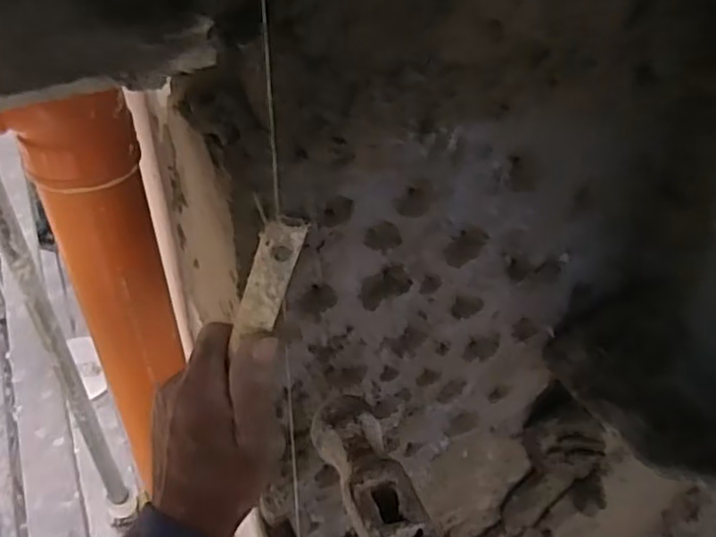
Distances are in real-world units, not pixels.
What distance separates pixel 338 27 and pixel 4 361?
2106mm

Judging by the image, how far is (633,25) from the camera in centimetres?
41.5

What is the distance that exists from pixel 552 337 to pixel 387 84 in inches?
12.60

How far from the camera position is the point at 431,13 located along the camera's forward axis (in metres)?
0.38

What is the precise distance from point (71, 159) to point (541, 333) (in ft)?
1.59

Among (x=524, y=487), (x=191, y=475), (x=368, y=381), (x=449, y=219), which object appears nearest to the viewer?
(x=191, y=475)

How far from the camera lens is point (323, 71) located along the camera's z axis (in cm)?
37.2

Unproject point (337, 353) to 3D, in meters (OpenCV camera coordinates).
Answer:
(-0.016, 0.065, 0.504)

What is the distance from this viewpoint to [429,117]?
41.3 centimetres

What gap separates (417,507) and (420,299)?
0.28 meters

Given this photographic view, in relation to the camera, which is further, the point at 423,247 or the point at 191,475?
the point at 423,247

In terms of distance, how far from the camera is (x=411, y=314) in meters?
0.51

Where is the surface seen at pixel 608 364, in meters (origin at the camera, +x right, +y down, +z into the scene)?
(0.219, 0.084, 0.591)

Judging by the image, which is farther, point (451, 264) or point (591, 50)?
point (451, 264)

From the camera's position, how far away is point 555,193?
50.0cm

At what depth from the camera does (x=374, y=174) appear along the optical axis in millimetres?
420

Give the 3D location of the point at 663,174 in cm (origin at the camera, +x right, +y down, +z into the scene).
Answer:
(24.8, -7.7, 55.0)

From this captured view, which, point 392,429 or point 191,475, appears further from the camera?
point 392,429

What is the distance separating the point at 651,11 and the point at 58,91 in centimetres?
34.2

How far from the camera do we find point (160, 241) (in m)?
0.78

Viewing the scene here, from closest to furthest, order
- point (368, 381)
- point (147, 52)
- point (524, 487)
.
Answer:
point (147, 52)
point (368, 381)
point (524, 487)

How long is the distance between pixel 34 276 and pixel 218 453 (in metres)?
1.04

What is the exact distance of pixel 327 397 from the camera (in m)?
0.53
